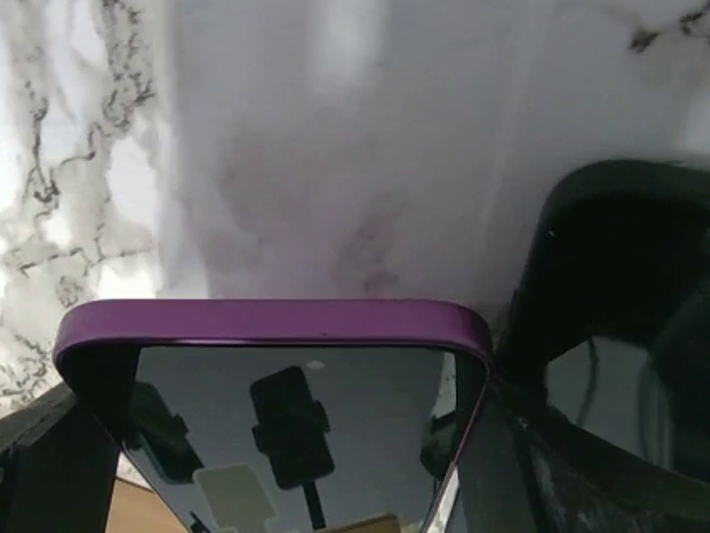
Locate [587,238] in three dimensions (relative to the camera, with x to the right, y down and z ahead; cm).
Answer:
(3.6, -0.4, 10.5)

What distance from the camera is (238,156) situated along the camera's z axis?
0.126m

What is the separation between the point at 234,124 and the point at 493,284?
0.059m

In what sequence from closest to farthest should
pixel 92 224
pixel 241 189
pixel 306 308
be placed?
pixel 306 308
pixel 241 189
pixel 92 224

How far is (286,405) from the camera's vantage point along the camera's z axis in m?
0.119

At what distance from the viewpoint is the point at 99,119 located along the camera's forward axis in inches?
5.09

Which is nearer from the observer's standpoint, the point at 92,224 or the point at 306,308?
the point at 306,308

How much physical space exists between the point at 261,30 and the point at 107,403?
7.3 cm

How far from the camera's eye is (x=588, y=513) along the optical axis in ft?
0.239

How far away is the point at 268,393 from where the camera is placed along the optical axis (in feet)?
0.379

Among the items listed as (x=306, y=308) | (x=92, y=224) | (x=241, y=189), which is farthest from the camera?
(x=92, y=224)

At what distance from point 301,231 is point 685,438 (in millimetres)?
85

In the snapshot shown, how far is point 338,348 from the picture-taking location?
0.103 metres

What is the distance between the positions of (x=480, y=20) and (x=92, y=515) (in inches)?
4.26

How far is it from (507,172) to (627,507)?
0.201 ft

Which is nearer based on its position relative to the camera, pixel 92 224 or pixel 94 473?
pixel 94 473

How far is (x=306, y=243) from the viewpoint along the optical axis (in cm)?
13.7

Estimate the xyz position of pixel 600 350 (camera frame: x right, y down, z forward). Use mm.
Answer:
(43, 15, 118)

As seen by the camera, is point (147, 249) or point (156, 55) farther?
point (147, 249)

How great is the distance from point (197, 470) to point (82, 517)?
3.6cm

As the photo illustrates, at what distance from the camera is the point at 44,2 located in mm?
114

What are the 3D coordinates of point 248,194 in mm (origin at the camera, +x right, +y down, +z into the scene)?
(-22, -15, 132)

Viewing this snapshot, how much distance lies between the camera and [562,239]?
107 mm
